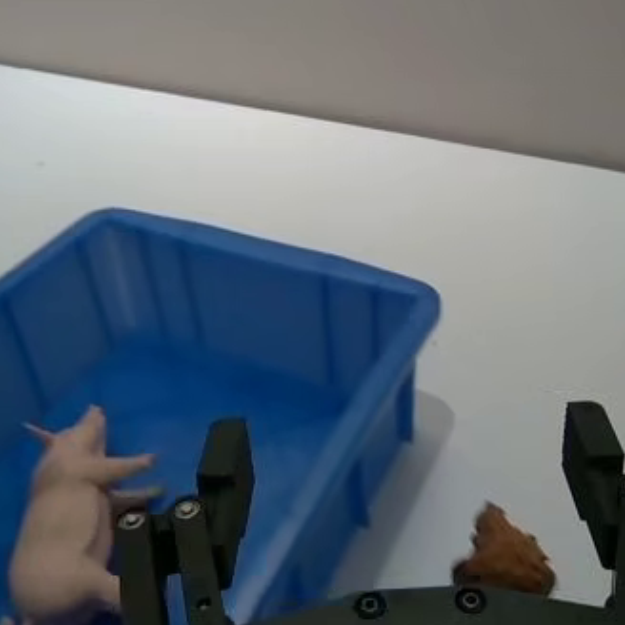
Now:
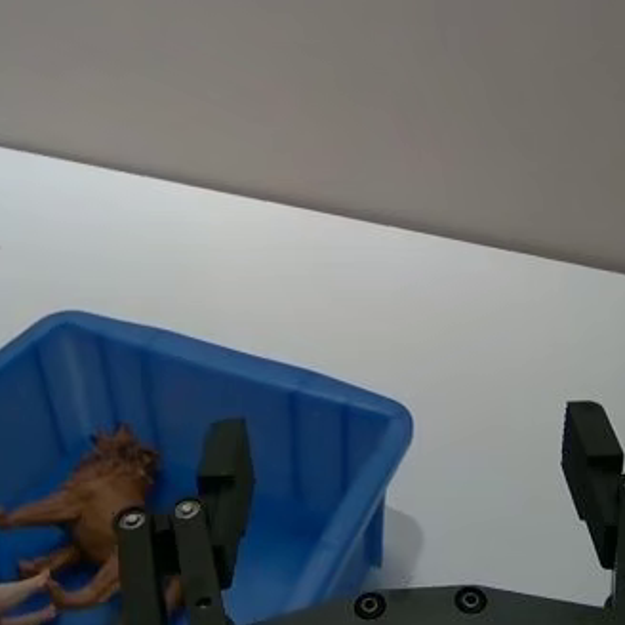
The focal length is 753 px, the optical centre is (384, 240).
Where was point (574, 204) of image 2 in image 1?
[605, 107]
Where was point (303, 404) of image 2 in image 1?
[334, 286]
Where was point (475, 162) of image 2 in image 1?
[505, 67]
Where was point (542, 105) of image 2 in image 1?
[572, 5]
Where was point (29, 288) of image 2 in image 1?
[73, 198]
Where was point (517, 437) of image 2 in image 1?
[544, 328]
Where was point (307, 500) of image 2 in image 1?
[341, 382]
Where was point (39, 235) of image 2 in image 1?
[80, 149]
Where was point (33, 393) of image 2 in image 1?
[80, 284]
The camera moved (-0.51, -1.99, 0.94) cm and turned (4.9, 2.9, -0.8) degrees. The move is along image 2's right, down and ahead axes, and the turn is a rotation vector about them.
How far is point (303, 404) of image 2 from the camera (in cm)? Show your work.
In image 1: (334, 286)
Lens distortion: small
With the camera's turn undone = (334, 286) rotated by (-4.9, -2.9, 0.8) degrees = (294, 351)
Shift in y = 351 - 404 = -53 px
Pixels from centre = 351 - 240 = 111 px
Depth = (focal length * move down - pixels from centre * move ahead) / shift = (753 * (-1.99) - 111 * 0.94) / (-53) = (-1498.47 - 104.34) / (-53) = -1602.81 / (-53) = 30.2 cm
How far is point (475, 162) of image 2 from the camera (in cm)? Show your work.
In image 1: (505, 67)
Lens distortion: small
With the camera's turn undone = (505, 67) rotated by (-4.9, -2.9, 0.8) degrees = (466, 136)
Shift in y = 136 - 162 = -26 px
Pixels from centre = 136 - 240 = -104 px
Depth = (focal length * move down - pixels from centre * move ahead) / shift = (753 * (-1.99) - (-104) * 0.94) / (-26) = (-1498.47 - (-97.76)) / (-26) = -1400.71 / (-26) = 53.9 cm
